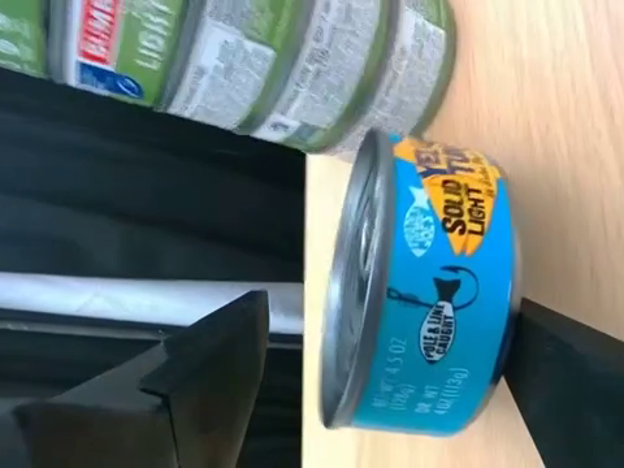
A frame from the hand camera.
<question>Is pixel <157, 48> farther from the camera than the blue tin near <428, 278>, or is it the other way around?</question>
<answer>pixel <157, 48></answer>
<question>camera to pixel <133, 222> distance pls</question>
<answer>around 98.7 cm</answer>
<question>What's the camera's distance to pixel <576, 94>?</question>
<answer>around 11.5 cm</answer>
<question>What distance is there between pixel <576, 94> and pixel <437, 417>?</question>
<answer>around 9.7 cm</answer>
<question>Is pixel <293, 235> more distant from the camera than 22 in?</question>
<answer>yep</answer>
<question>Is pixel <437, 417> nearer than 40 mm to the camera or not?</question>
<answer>nope</answer>
